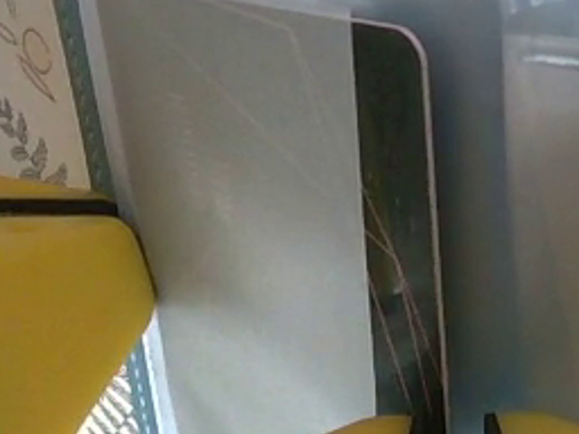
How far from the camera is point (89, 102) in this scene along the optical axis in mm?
135

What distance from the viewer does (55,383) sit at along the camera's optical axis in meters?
0.115

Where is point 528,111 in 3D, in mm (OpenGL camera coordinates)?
(21, 9, -76)

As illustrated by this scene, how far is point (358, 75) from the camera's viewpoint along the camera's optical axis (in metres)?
0.087

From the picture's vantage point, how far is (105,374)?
0.403 ft

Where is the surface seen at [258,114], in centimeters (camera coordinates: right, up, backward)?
(-0.3, 1.2, -10.1)

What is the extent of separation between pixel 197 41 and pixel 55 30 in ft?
0.138

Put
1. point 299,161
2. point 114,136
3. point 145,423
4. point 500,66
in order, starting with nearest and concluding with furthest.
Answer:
1. point 500,66
2. point 299,161
3. point 114,136
4. point 145,423

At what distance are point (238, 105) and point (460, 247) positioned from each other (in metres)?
0.033

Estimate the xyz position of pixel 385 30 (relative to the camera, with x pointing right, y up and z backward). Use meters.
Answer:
(0.009, 0.018, -0.082)

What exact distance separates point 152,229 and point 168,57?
2.8cm

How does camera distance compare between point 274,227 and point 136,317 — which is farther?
point 136,317

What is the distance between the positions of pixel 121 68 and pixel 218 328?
37mm

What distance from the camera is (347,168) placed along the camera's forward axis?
0.093 metres

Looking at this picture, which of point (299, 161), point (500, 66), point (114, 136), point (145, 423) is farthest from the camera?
point (145, 423)

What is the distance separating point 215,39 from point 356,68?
0.022 m

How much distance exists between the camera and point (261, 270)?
112mm

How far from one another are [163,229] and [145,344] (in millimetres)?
26

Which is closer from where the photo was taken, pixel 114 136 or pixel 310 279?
pixel 310 279

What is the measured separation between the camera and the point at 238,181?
10.9 cm

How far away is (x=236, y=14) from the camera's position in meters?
0.099

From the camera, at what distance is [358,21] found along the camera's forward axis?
8.5 centimetres
